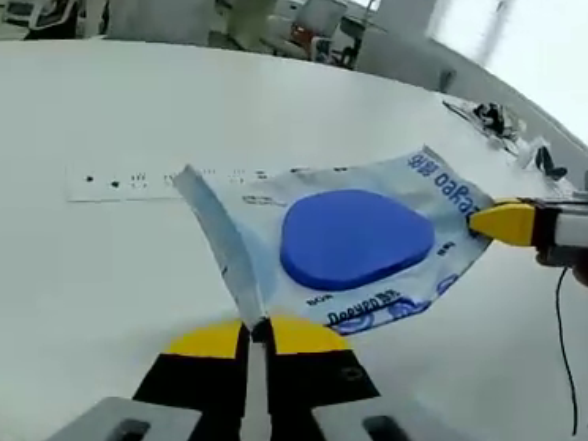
Is pixel x=389, y=0 farther from the camera than pixel x=16, y=373, or is it the other way around?
pixel x=389, y=0

Estimate the camera's range to pixel x=468, y=174. I need it in centimeters. Digits only.
73.3

Is the distance from the camera to the blue flip lid seen at x=354, y=237 smaller than the distance from the camera to pixel x=190, y=266?
Yes

Depth to pixel x=452, y=92, please. I need it in centimeters. Digits only.
221.9

distance camera pixel x=45, y=21
I need it in centimeters. Digits only.
156.8

Estimate the distance from the camera to pixel x=440, y=177. I need it in centimeters. Digits only.
24.3

How far do you reckon pixel x=389, y=0 is from the blue flip lid seen at x=354, y=237 (centimeters)? Digits only.
317.7

What is the direct line distance between pixel x=45, y=21 and pixel x=440, y=177 (centimeters)? Digits only.
267.6

